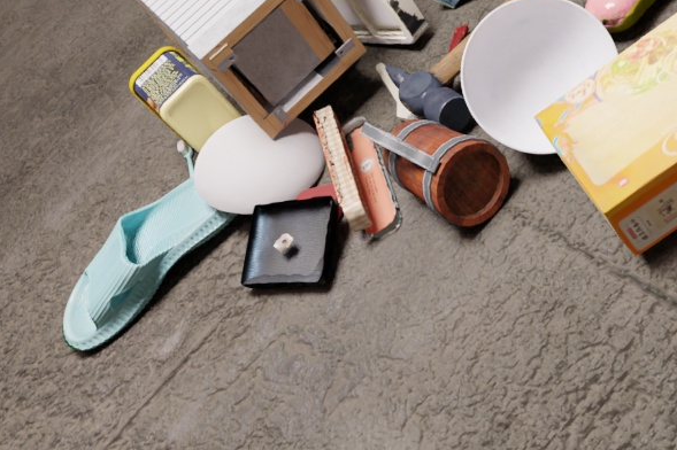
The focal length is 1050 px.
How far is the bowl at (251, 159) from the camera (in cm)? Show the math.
Endpoints: (194, 164), (325, 164)
True span ≈ 14.4 cm
Span in the image = 325 - 194 = 131 px
Depth = focal length × true span / span in the image = 1050 × 14.4 / 131 = 115.4 cm
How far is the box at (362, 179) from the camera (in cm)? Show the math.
Endpoints: (330, 105), (365, 234)
True span ≈ 13.8 cm
Span in the image = √((365 - 330)² + (234 - 105)²) = 134 px
Depth = focal length × true span / span in the image = 1050 × 13.8 / 134 = 108.1 cm
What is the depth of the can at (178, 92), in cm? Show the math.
Endpoints: (144, 62), (216, 130)
True span ≈ 11.9 cm
Span in the image = √((216 - 144)² + (130 - 62)²) = 99 px
Depth = focal length × true span / span in the image = 1050 × 11.9 / 99 = 126.2 cm
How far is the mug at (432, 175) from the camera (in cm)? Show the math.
Endpoints: (358, 119), (487, 222)
True span ≈ 15.4 cm
Span in the image = √((487 - 358)² + (222 - 119)²) = 165 px
Depth = focal length × true span / span in the image = 1050 × 15.4 / 165 = 98.0 cm
